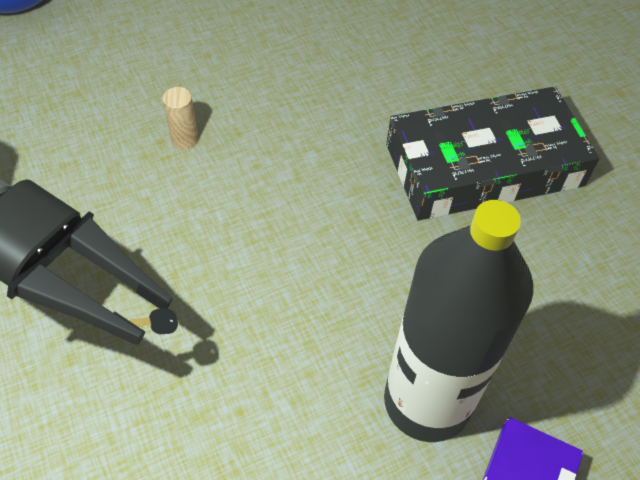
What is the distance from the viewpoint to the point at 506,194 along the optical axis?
880 mm

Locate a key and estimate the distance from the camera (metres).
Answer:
[159,321], 0.662 metres

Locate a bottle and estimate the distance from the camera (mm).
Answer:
(457, 324), 539 mm

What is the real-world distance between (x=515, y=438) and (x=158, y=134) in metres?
0.547

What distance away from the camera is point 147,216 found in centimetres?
87.0

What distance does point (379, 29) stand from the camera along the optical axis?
3.473ft

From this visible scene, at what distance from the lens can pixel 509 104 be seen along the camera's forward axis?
0.912 meters

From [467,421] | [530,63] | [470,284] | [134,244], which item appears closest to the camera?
[470,284]

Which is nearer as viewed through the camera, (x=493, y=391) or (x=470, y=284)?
(x=470, y=284)

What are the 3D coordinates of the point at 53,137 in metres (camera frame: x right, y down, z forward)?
(-0.327, -0.126, 0.932)

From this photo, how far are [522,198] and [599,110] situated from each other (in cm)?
19.2

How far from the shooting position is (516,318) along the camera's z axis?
1.782 feet

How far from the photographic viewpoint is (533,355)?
78.7cm

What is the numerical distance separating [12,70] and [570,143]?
2.332 feet

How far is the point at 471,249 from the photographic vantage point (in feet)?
1.686

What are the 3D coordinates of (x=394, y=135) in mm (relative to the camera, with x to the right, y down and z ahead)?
(88, -124, 898)

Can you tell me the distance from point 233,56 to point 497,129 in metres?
0.369

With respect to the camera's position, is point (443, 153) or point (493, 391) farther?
point (443, 153)

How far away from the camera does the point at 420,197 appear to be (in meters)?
0.848
